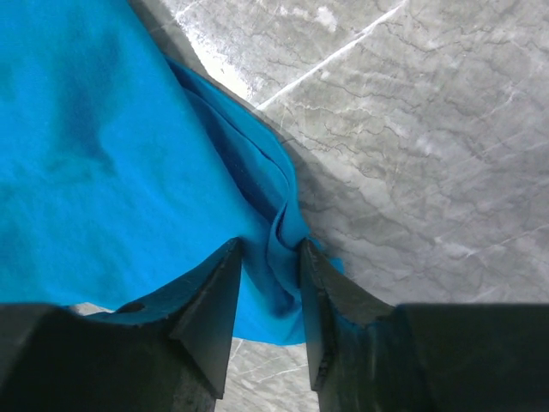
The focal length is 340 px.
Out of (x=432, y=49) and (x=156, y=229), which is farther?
(x=156, y=229)

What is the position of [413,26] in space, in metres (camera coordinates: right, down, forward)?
(0.044, -0.059, 0.112)

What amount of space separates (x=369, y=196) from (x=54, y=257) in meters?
0.177

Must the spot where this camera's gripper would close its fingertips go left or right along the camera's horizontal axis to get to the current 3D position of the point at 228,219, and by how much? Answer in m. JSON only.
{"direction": "left", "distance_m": 0.019}

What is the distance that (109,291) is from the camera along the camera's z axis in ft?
0.656

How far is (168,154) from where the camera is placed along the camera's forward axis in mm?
146

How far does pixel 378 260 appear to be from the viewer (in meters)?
0.155

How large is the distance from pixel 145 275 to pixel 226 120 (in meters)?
0.106

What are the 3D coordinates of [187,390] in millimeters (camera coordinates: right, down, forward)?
(-20, 40, 72)

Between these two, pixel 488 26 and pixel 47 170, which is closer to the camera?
pixel 488 26

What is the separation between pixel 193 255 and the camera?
0.175 meters

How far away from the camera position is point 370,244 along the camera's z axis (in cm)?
15.2

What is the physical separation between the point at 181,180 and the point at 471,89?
0.392ft

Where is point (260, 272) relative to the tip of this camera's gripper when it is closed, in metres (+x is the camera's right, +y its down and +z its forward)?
(-0.005, 0.014, 0.009)

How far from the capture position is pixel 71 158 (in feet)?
0.506

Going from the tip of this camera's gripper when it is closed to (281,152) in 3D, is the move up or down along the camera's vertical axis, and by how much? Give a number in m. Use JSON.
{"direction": "up", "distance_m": 0.039}

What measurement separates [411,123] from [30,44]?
0.147 metres

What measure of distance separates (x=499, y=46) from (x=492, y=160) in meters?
0.039

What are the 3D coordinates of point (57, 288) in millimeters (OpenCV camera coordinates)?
(-133, 50, 199)

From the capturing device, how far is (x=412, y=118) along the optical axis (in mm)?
124

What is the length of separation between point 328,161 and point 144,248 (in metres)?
0.110

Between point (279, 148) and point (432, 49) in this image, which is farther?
point (279, 148)

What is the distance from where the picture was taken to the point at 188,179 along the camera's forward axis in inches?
5.91

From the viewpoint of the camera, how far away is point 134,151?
0.486 feet

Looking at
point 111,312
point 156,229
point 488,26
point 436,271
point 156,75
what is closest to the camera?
point 488,26

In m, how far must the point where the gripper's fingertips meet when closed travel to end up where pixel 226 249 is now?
0.026

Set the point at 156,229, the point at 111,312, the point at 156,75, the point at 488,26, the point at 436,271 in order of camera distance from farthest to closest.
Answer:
the point at 111,312 → the point at 156,229 → the point at 436,271 → the point at 156,75 → the point at 488,26
